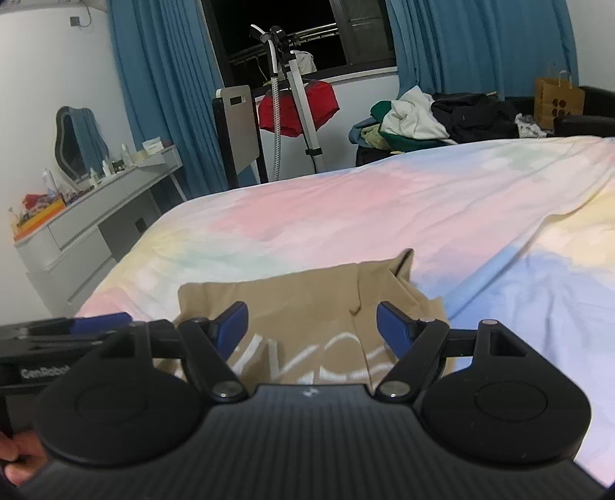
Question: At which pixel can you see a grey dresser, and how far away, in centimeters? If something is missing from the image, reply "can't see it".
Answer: (85, 223), 99 centimetres

